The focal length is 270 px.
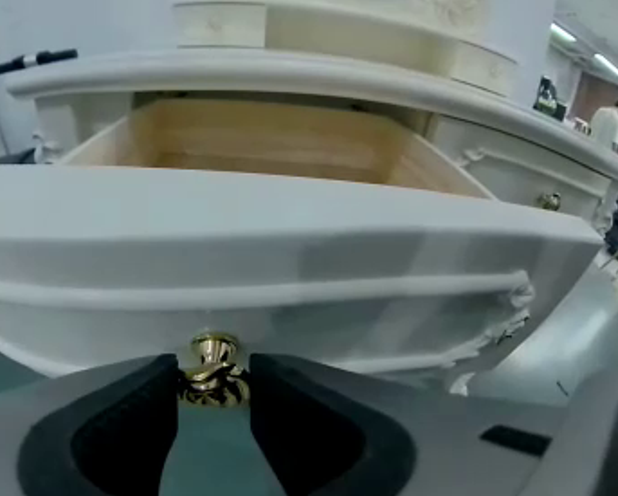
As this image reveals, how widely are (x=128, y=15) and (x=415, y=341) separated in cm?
76.3

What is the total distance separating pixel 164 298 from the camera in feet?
0.277

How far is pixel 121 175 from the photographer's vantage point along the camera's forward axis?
83 millimetres

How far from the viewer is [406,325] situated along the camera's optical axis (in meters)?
0.130

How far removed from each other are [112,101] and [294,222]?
0.288 m

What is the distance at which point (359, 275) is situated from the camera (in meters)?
0.104

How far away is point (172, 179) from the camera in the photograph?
8.8 cm

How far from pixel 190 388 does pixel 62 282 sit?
63 mm

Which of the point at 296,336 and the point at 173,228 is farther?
the point at 296,336

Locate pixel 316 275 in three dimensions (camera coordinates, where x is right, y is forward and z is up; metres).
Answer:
(0.003, 0.098, -0.009)

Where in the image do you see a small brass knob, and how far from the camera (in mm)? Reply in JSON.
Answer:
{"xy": [213, 367], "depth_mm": 94}

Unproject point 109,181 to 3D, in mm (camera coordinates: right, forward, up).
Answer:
(-73, 80, 25)

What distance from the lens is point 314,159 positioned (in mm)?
347

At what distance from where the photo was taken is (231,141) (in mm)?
312

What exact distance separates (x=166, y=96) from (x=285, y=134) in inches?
5.98

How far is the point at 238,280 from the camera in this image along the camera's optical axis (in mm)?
91

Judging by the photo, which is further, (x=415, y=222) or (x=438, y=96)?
(x=438, y=96)

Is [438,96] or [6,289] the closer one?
[6,289]
